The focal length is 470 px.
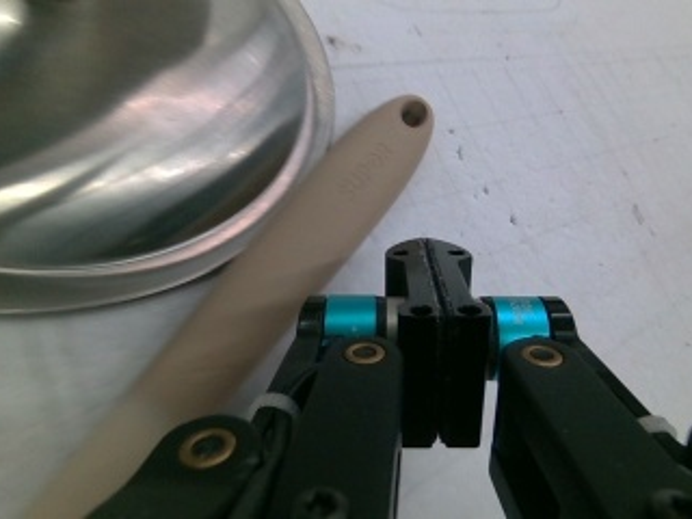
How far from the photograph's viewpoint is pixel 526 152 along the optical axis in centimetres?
18.3

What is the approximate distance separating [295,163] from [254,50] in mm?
39

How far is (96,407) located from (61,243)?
0.120ft

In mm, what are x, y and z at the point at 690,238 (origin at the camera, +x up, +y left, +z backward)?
(10, -160, -205)

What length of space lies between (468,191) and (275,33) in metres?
0.083

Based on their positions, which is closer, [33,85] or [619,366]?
[33,85]

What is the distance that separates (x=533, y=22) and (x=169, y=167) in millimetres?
192

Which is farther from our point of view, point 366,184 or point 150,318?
point 366,184

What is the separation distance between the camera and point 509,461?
68 mm

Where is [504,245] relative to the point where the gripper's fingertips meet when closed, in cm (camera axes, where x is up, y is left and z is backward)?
(1.2, -3.8, -4.7)

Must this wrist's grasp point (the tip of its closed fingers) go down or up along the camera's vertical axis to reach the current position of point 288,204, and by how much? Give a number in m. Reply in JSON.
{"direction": "up", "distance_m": 0.022}

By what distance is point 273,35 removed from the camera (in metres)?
0.153

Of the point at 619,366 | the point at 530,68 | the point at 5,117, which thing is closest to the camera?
the point at 5,117

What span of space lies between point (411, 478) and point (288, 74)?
12.3 centimetres

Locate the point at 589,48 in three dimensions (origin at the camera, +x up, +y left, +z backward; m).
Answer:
(0.109, -0.126, -0.234)

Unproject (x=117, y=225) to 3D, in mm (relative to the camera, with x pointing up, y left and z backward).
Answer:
(8, 53, -113)

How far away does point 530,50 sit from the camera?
21.2cm

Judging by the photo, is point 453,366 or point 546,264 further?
point 546,264

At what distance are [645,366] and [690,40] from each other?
256mm

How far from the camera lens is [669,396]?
0.162 metres

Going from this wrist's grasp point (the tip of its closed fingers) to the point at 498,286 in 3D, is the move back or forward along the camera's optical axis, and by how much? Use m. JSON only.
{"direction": "forward", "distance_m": 0.039}

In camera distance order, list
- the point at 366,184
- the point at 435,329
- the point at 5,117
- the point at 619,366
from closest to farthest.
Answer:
the point at 435,329 < the point at 5,117 < the point at 366,184 < the point at 619,366

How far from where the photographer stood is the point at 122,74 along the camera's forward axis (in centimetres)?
12.3

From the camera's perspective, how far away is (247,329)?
0.094m

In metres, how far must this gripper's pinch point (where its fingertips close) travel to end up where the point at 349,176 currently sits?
0.041

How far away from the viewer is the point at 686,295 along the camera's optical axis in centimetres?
18.9

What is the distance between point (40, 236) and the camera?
106 mm
